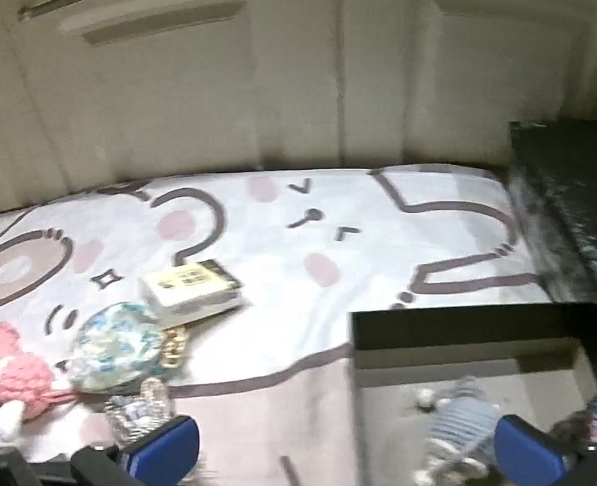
What's the camera depth reading for the black box at (470, 326)?
A. 307 mm B. 166 mm
Answer: A
What's the camera depth reading for the striped knitted toy at (455, 424)?
A. 247 mm B. 124 mm
Answer: A
What's the camera depth reading for pixel (200, 405)?
A. 512 mm B. 325 mm
Answer: B
What's the camera depth reading for pixel (586, 479)?
A. 239 mm B. 61 mm C. 120 mm
Answer: B
What's the camera depth reading for pixel (360, 216)?
A. 1168 mm B. 463 mm C. 735 mm D. 1855 mm
Answer: B
What's the camera depth reading for pixel (134, 381)?
A. 197 mm B. 122 mm C. 320 mm D. 75 mm
Answer: C
